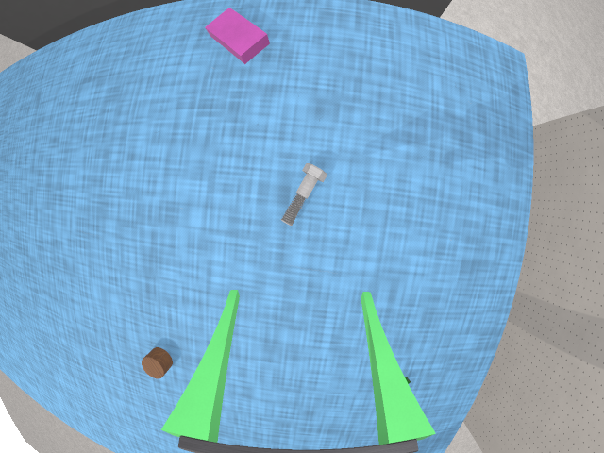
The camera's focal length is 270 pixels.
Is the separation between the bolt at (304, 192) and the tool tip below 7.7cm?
No
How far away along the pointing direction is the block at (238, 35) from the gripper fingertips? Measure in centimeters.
Looks like 19.0cm.
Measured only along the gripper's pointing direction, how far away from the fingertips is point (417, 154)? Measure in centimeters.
13.9cm in the pointing direction.
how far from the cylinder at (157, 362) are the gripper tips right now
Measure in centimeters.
About 22.4cm.
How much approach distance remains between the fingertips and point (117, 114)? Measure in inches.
About 7.0in, forward only.
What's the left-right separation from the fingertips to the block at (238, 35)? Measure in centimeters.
About 6.3cm left, I think.
